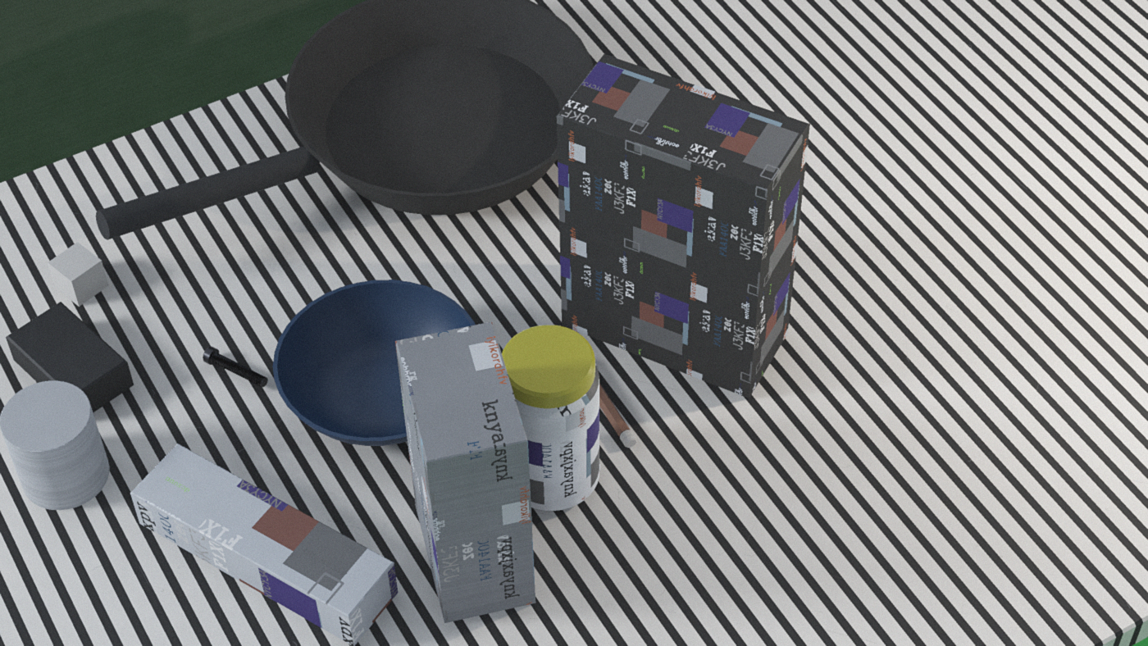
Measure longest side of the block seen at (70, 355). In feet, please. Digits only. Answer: 0.3
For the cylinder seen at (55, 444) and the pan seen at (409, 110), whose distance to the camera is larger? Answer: pan
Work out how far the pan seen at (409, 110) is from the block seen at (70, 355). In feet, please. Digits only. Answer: 1.1
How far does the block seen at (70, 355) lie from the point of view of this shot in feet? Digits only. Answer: 4.5
